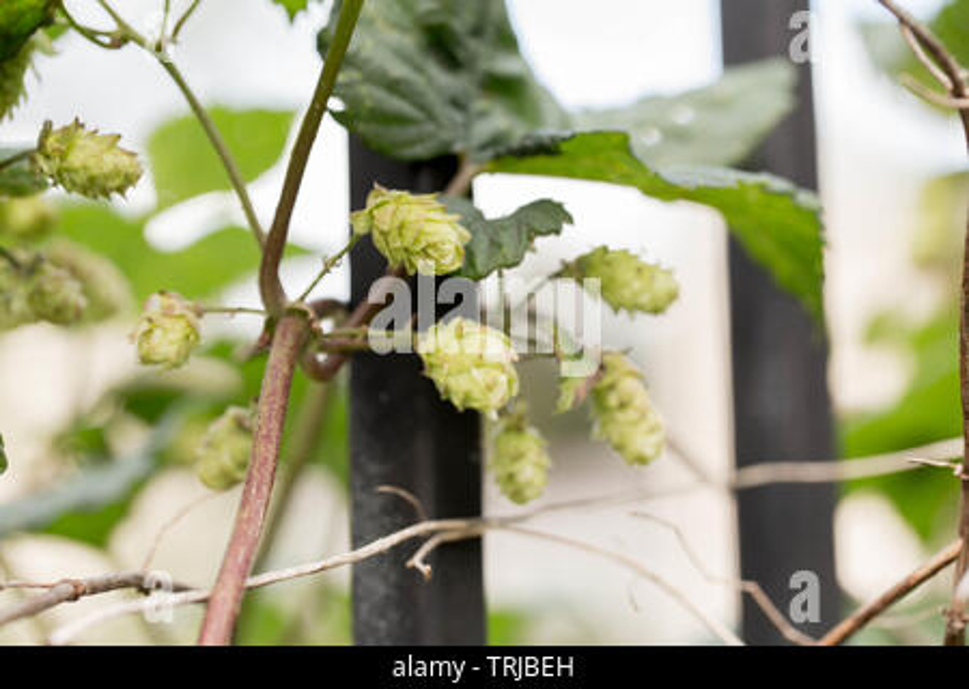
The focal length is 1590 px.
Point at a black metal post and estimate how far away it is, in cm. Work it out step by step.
Pixel: (410, 461)
Edge pixels: (380, 156), (423, 642)
Size in pixels = √((423 − 380)² + (642 − 156)²) = 488 px
True size ≈ 14.5 cm
Depth = focal length × true size / size in pixels = 1590 × 14.5 / 488 = 47.2 cm
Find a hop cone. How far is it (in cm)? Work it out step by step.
Pixel: (627, 412)
Edge pixels: (606, 356), (644, 463)
Size in pixels = √((644 − 606)² + (463 − 356)²) = 114 px
True size ≈ 3.2 cm
Depth = focal length × true size / size in pixels = 1590 × 3.2 / 114 = 44.6 cm
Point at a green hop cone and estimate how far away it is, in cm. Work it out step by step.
Pixel: (412, 231)
Edge pixels: (356, 212), (464, 257)
Size in pixels = √((464 − 356)² + (257 − 212)²) = 117 px
True size ≈ 2.9 cm
Depth = focal length × true size / size in pixels = 1590 × 2.9 / 117 = 39.4 cm
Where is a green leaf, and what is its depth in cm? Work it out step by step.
Pixel: (726, 192)
Edge pixels: (532, 141), (821, 248)
Size in pixels = √((821 − 532)² + (248 − 141)²) = 308 px
True size ≈ 9.1 cm
Depth = focal length × true size / size in pixels = 1590 × 9.1 / 308 = 47.0 cm
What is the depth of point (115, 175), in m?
0.39
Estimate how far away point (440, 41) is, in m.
0.49
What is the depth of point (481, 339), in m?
0.39
